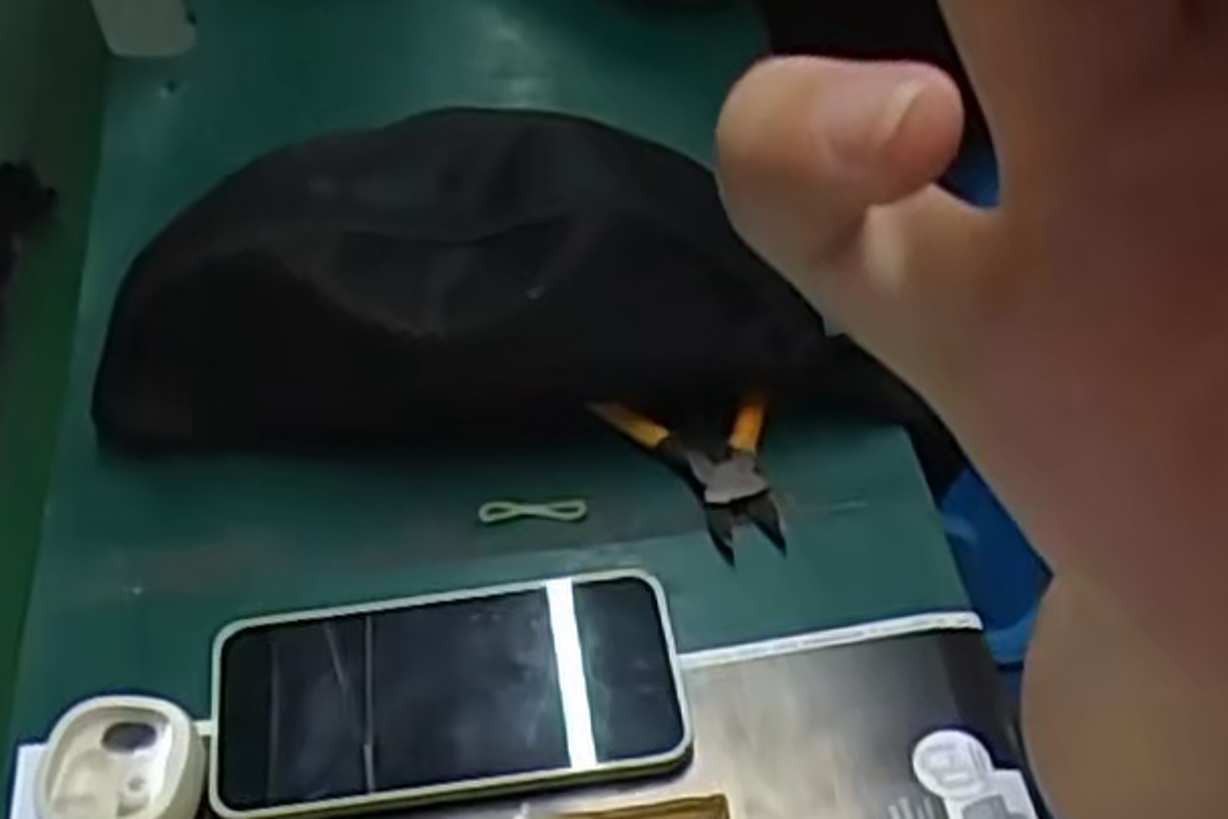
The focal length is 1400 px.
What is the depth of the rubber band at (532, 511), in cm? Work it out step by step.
Edge pixels: (477, 512), (588, 511)
Real size ≈ 4.3 cm
Apparent size = sqrt((588 - 477)^2 + (512 - 511)^2) = 111 px
Distance = focal length * real size / apparent size = 1400 * 4.3 / 111 = 54.2 cm
